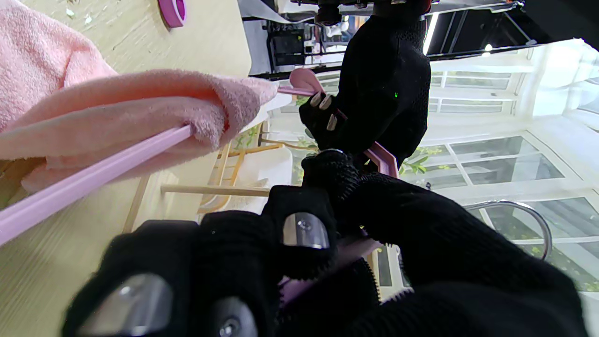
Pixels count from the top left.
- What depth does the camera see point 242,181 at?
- Approximately 0.669 m.
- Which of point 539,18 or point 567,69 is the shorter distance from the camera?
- Point 567,69.
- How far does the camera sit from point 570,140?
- Approximately 0.577 m.
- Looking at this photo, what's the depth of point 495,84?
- Approximately 0.742 m.
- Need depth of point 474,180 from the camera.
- Approximately 0.565 m.
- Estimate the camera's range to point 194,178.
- Approximately 0.566 m.
